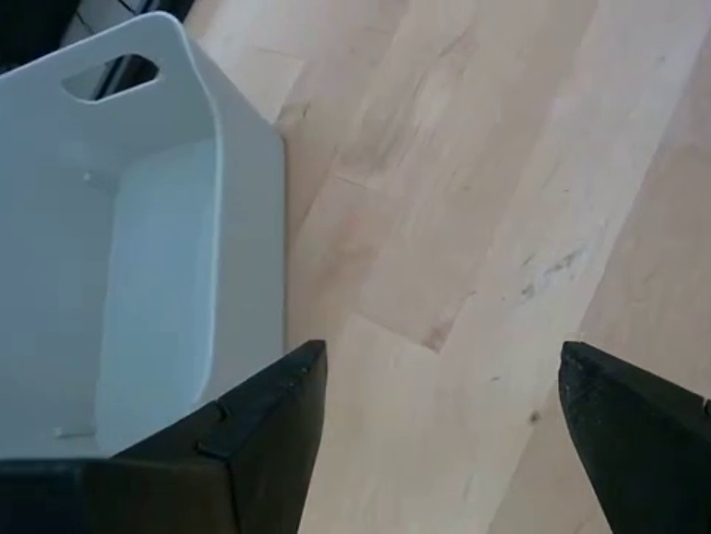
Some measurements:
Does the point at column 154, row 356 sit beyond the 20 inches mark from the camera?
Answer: nope
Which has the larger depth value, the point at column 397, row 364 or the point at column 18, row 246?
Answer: the point at column 18, row 246
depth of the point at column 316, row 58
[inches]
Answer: 11.0 inches
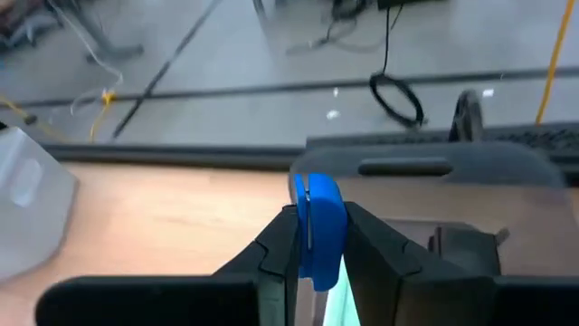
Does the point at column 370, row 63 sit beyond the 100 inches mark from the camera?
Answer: nope
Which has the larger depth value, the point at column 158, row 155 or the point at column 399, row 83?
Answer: the point at column 399, row 83
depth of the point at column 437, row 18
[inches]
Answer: 64.0 inches
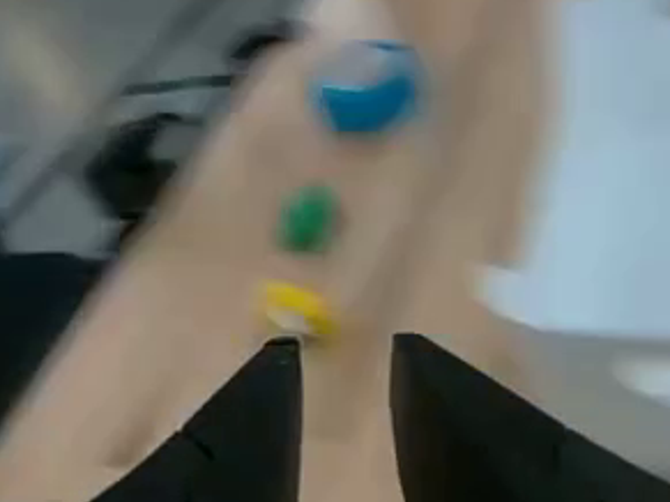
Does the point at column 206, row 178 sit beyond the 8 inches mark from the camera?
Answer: yep
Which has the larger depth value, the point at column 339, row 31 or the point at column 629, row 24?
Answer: the point at column 339, row 31
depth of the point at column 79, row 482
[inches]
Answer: 13.0 inches
